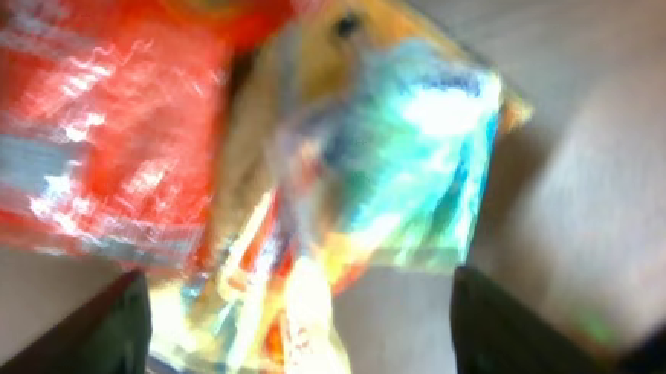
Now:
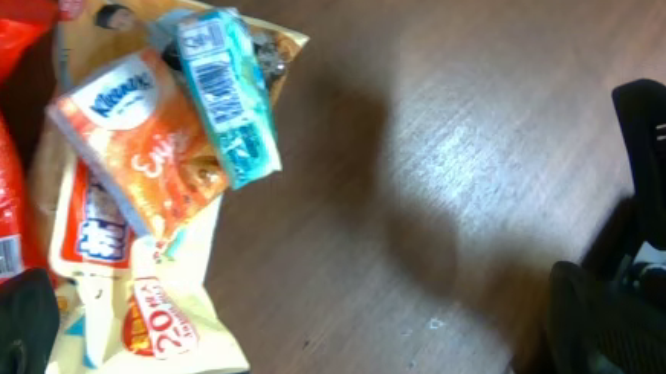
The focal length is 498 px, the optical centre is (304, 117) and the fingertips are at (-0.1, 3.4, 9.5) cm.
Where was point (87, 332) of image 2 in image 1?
[235, 333]
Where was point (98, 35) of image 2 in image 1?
[327, 55]
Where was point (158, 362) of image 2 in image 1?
[283, 369]
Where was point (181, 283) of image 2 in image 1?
[313, 314]
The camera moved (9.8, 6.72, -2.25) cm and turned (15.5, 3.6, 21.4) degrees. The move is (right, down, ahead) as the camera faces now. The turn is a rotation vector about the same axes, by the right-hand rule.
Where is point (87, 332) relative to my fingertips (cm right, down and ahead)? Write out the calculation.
Match in image 1: (235, 333)
Lens distortion: small
With the camera's turn undone = (235, 333) rotated by (-15.5, -3.6, -21.4) degrees = (316, 538)
Parallax in x = 316 − 87 = 229 px
Pixels from centre = 316 − 304 = 12 px
Depth = (focal length × move right − pixels from centre × move ahead) ÷ parallax = (498 × 9.8 − 12 × (-2.25)) ÷ 229 = (4880.4 − (-27)) ÷ 229 = 4907.4 ÷ 229 = 21.4 cm
Right of the camera = (x − centre x) × depth ÷ focal length = (87 − 304) × 21.4 ÷ 498 = -9.3 cm
Down from the camera = (y − centre y) × depth ÷ focal length = (332 − 117) × 21.4 ÷ 498 = 9.2 cm
From the fingertips = (right, down, depth) − fingertips = (-9.3, 9.2, 21.4) − (-0.1, 3.4, 9.5) = (-9.2, 5.8, 11.9) cm
Between the fingers? no
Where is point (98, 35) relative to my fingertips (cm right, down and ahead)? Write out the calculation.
Match in image 1: (327, 55)
Lens distortion: small
With the camera's turn undone = (327, 55) rotated by (-15.5, -3.6, -21.4) degrees = (297, 189)
Parallax in x = 297 − 98 = 199 px
Pixels from centre = 297 − 304 = -7 px
Depth = (focal length × move right − pixels from centre × move ahead) ÷ parallax = (498 × 9.8 − (-7) × (-2.25)) ÷ 199 = (4880.4 − 15.75) ÷ 199 = 4864.65 ÷ 199 = 24.4 cm
Right of the camera = (x − centre x) × depth ÷ focal length = (98 − 304) × 24.4 ÷ 498 = -10.1 cm
Down from the camera = (y − centre y) × depth ÷ focal length = (35 − 117) × 24.4 ÷ 498 = -4.0 cm
From the fingertips = (right, down, depth) − fingertips = (-10.1, -4.0, 24.4) − (-0.1, 3.4, 9.5) = (-10.0, -7.4, 14.9) cm
Between the fingers? no
